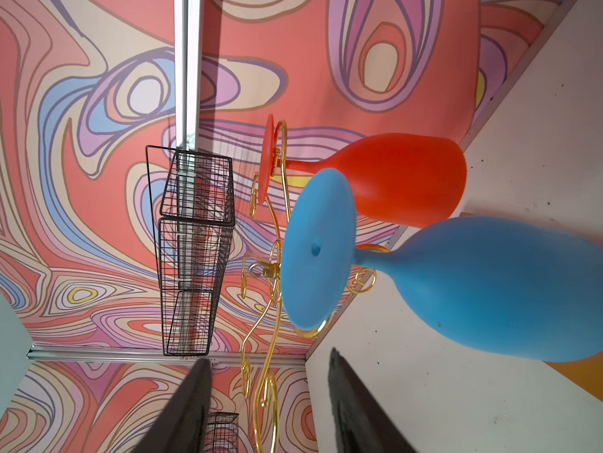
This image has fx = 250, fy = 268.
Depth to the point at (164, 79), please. 34.9 cm
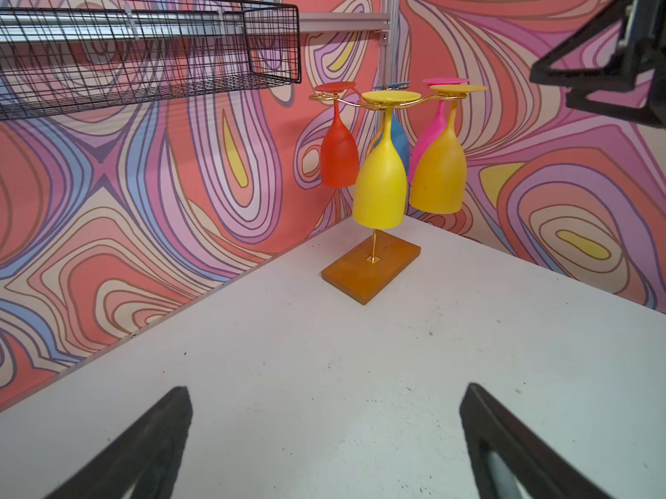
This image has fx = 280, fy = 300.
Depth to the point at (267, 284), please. 61.5 cm
